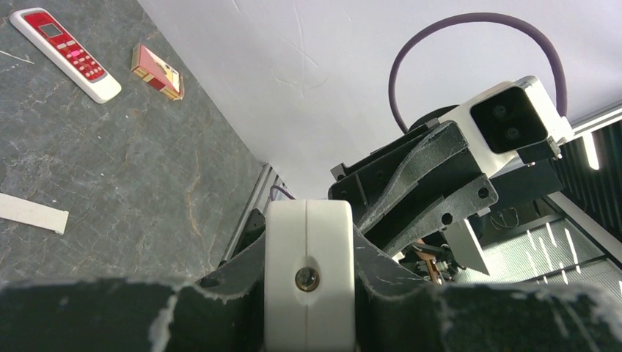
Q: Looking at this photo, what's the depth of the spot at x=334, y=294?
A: The depth is 64 millimeters.
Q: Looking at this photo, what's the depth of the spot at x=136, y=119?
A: The depth is 505 millimeters.
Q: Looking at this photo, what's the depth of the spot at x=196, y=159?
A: The depth is 596 millimeters.
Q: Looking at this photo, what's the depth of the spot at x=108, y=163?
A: The depth is 420 millimeters.
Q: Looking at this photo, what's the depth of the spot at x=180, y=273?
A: The depth is 445 millimeters.
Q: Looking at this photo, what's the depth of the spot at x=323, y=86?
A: The depth is 763 millimeters.
